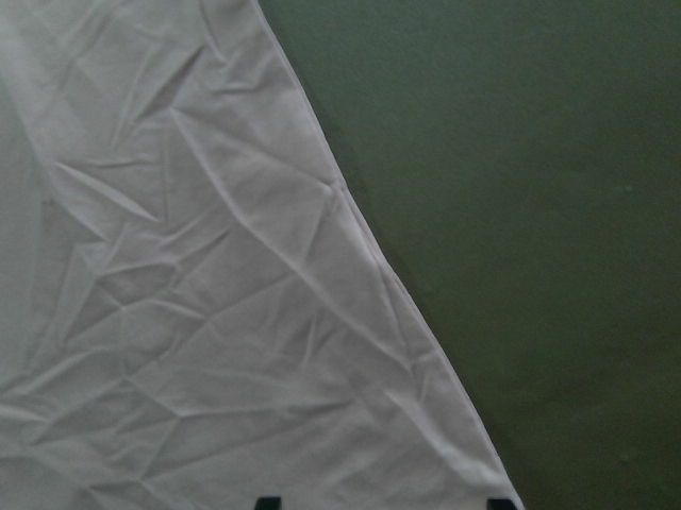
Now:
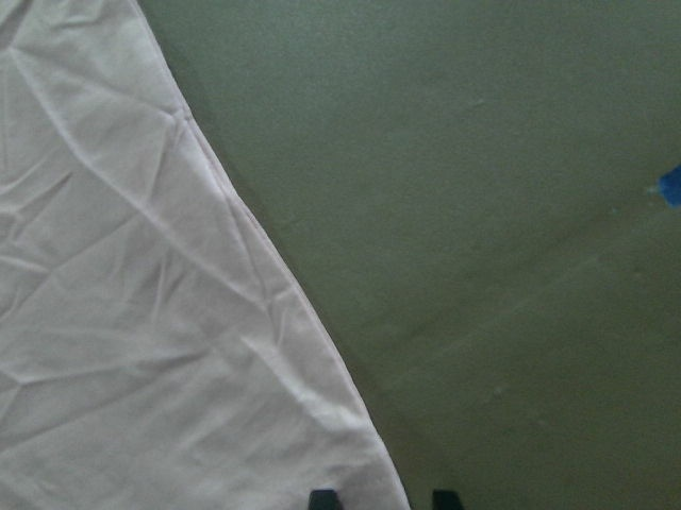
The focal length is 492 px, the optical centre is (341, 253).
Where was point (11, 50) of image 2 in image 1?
[172, 110]
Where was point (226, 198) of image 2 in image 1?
[378, 266]
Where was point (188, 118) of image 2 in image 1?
[343, 188]
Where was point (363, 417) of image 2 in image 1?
[501, 473]
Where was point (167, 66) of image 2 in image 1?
[321, 135]
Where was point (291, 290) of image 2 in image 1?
[434, 353]
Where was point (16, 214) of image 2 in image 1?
[176, 264]
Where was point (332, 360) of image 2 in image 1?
[472, 420]
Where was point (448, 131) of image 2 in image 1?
[592, 215]
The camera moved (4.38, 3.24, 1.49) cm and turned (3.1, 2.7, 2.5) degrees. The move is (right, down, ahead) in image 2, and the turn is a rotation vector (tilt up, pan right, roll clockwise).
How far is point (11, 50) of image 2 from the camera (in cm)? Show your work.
Same point in image 1: (172, 110)
Lens distortion: small
Without the rotation = (172, 110) rotated by (-3.1, -2.7, -2.5) degrees = (143, 144)
Disparity in x = 143 − 11 = 132 px
Pixels from centre = 143 − 341 = -198 px
Depth = (focal length × move right − pixels from centre × move ahead) / disparity = (492 × 4.38 − (-198) × 1.49) / 132 = (2154.96 − (-295.02)) / 132 = 2449.98 / 132 = 18.6 cm
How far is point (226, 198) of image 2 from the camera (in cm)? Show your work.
Same point in image 1: (378, 266)
Lens distortion: small
Without the rotation = (378, 266) rotated by (-3.1, -2.7, -2.5) degrees = (356, 292)
Disparity in x = 356 − 226 = 130 px
Pixels from centre = 356 − 341 = 15 px
Depth = (focal length × move right − pixels from centre × move ahead) / disparity = (492 × 4.38 − 15 × 1.49) / 130 = (2154.96 − 22.35) / 130 = 2132.61 / 130 = 16.4 cm
